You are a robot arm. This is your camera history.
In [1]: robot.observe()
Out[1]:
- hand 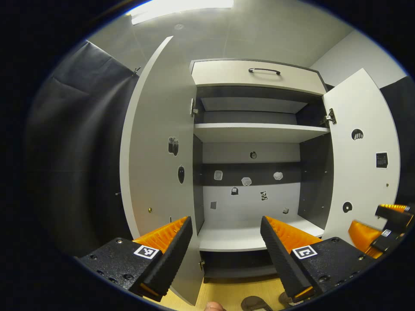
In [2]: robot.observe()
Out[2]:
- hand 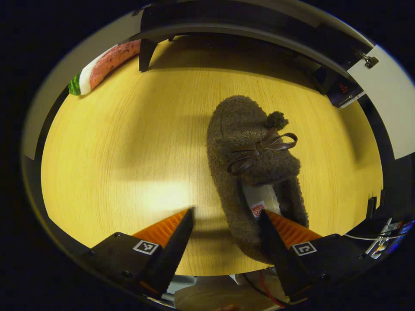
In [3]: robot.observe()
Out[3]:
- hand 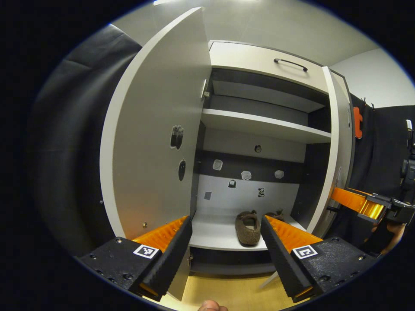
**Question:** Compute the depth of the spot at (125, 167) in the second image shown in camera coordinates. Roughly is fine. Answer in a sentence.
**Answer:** That's 167 mm.

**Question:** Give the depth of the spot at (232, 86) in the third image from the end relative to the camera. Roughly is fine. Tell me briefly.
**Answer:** Looks like 472 mm.

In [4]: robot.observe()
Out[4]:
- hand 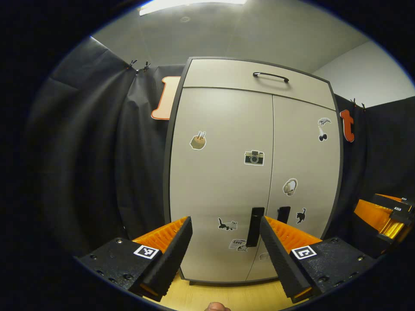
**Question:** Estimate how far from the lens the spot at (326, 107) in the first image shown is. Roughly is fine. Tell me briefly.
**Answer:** 378 mm from the camera.

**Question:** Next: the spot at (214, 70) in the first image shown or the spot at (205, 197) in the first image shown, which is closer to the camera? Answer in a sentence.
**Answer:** The spot at (214, 70) in the first image shown is closer to the camera.

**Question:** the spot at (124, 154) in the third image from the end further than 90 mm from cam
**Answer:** yes

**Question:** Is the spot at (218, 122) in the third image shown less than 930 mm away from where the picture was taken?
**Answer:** yes

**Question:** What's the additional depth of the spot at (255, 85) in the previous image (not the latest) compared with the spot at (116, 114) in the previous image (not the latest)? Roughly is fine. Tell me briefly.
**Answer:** 303 mm farther.

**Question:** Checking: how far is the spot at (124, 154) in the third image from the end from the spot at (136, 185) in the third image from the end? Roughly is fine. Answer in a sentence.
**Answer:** They're about 54 mm apart.

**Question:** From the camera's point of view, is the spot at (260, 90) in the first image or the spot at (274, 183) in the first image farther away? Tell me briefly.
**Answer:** The spot at (274, 183) in the first image.

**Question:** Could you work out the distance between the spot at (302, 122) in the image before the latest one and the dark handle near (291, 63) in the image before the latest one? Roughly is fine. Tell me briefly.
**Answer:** ~345 mm

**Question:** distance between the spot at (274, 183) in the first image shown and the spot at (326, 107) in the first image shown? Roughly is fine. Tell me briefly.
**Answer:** About 501 mm apart.

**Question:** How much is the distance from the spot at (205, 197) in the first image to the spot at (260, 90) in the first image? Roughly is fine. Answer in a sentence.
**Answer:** My estimate is 646 mm.

